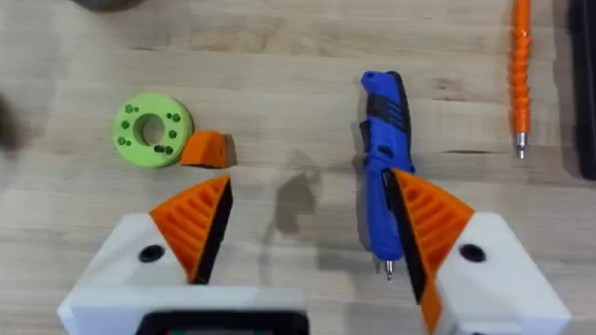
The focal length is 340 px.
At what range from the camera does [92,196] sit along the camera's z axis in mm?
410

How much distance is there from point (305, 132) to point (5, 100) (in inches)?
14.86

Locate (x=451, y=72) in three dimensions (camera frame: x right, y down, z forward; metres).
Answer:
(0.176, -0.108, 0.403)

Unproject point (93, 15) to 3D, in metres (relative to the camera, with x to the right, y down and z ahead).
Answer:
(-0.262, -0.186, 0.427)

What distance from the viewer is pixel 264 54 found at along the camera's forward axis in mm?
414

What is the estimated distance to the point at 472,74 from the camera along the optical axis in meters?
0.40

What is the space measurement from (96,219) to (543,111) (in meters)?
0.54

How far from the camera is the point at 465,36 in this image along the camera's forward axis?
0.41 meters

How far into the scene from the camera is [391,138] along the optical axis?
0.36 m

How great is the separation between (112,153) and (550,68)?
53.1 cm

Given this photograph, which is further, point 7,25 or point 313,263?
point 7,25

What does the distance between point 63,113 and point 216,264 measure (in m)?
0.27

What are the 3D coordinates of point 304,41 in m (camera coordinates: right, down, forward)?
(0.003, -0.148, 0.413)

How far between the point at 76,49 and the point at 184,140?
189 millimetres

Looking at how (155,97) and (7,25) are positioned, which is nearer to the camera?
(155,97)

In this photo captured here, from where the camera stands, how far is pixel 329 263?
39.3cm

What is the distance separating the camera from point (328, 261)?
1.288ft

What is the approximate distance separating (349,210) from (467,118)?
176 mm

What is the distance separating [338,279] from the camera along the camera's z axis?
391mm

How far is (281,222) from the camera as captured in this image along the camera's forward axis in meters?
0.40
